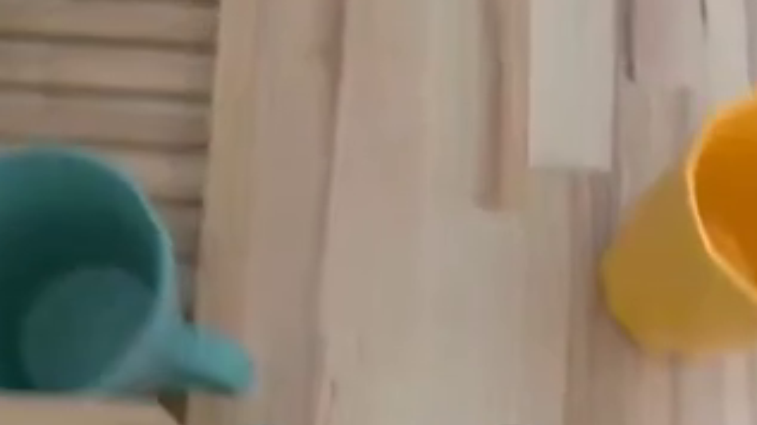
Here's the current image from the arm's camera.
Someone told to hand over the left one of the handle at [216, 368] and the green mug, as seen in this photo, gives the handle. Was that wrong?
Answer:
yes
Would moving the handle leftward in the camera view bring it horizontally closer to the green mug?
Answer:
yes
